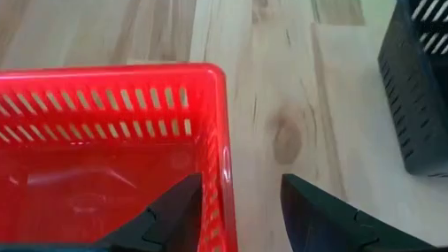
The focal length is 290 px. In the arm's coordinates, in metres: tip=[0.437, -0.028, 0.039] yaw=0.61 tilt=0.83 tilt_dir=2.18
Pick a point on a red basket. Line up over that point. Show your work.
Red basket: pixel (68, 142)
Going straight down, the gripper lands at: (239, 218)
Error right in the image ≈ -0.101 m
Error up in the image ≈ 0.042 m
Image right, in the arm's axes = (cos(yaw), sin(yaw)) = (cos(0.61), sin(0.61)) = (0.820, 0.573)
Image up, in the arm's axes = (-sin(yaw), cos(yaw)) = (-0.573, 0.820)
Move = error right × image right + error up × image up = -0.101 × (0.820, 0.573) + 0.042 × (-0.573, 0.820) = (-0.107, -0.023) m
New position = tip + move = (0.437, -0.028) + (-0.107, -0.023) = (0.330, -0.051) m
Length of the move = √((-0.107)² + (-0.023)²) = 0.109 m
Lined up to begin with (within 0.02 m)? 0.109 ≥ 0.02, so no
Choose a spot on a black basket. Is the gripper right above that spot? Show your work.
Black basket: pixel (440, 58)
Going straight down, the gripper lands at: (239, 218)
Error right in the image ≈ 0.147 m
Error up in the image ≈ 0.109 m
Image right, in the arm's axes = (cos(yaw), sin(yaw)) = (cos(0.61), sin(0.61)) = (0.820, 0.573)
Image up, in the arm's axes = (-sin(yaw), cos(yaw)) = (-0.573, 0.820)
Move = error right × image right + error up × image up = 0.147 × (0.820, 0.573) + 0.109 × (-0.573, 0.820) = (0.058, 0.174) m
New position = tip + move = (0.437, -0.028) + (0.058, 0.174) = (0.495, 0.146) m
Length of the move = √(0.058² + 0.174²) = 0.183 m
Lined up (within 0.02 m)? 0.183 ≥ 0.02, so no
